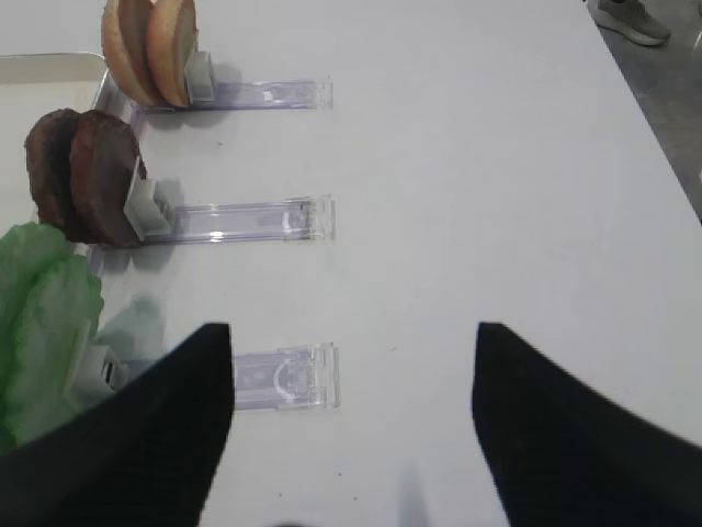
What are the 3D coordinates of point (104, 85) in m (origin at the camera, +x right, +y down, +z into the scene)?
(-0.211, -0.137, 0.457)

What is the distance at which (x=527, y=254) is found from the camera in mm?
386

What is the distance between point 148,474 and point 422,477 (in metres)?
0.25

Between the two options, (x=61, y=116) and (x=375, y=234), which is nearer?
(x=61, y=116)

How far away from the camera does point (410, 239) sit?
39.4 centimetres

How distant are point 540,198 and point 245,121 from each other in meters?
0.26

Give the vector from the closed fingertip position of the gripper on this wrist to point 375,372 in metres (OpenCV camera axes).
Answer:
(0.014, 0.053, 0.210)

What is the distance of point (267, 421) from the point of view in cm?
31.5

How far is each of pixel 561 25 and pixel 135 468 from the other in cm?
60.4

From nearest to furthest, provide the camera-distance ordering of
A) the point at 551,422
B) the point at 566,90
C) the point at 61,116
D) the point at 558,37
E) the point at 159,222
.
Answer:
the point at 551,422 < the point at 61,116 < the point at 159,222 < the point at 566,90 < the point at 558,37

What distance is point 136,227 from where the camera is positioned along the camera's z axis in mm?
374

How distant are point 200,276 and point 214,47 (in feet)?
0.90

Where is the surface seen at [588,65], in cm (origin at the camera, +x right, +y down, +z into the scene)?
(22.5, -17.4, 51.8)

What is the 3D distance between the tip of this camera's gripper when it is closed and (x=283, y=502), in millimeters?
204

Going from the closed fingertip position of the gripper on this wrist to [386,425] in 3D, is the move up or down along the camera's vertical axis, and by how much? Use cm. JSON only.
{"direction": "down", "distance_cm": 7.9}

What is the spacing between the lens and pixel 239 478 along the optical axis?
29.7 centimetres

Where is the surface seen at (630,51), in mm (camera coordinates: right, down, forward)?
(974, -691, 1907)

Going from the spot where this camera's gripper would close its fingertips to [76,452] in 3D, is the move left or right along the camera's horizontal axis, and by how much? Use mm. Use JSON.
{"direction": "left", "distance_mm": 35}

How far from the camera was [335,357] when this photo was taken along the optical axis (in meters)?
0.34

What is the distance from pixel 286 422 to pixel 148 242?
172 millimetres

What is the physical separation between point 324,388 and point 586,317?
178 millimetres

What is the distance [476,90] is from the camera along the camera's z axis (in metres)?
0.50

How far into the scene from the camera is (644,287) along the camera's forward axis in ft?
1.21

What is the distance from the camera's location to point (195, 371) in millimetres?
96

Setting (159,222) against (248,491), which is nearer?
(248,491)

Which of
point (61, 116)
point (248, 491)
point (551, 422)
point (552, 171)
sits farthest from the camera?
point (552, 171)

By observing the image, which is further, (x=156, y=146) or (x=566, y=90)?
(x=566, y=90)
